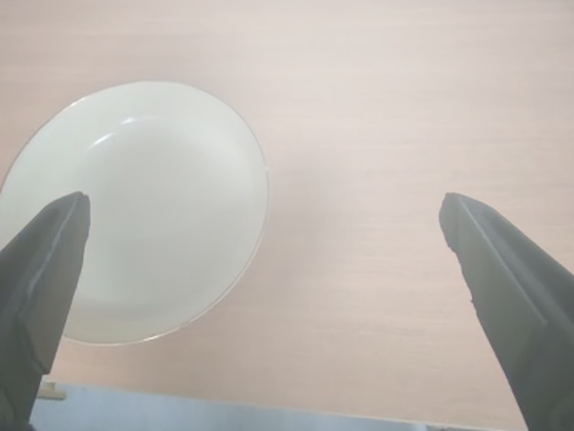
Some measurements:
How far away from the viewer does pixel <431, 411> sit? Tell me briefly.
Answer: It's roughly 0.20 m from the lens.
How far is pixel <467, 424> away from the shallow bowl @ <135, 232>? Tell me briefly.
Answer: The distance is about 0.18 m.
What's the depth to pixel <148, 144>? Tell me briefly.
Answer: 0.27 m or so.
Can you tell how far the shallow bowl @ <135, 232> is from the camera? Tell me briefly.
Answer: 0.24 m.
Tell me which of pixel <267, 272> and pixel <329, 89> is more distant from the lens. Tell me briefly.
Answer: Pixel <329, 89> is further away.
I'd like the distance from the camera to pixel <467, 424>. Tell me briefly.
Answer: Roughly 0.20 m.
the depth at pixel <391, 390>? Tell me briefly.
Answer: Estimated at 0.21 m.
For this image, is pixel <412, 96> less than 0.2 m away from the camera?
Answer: no
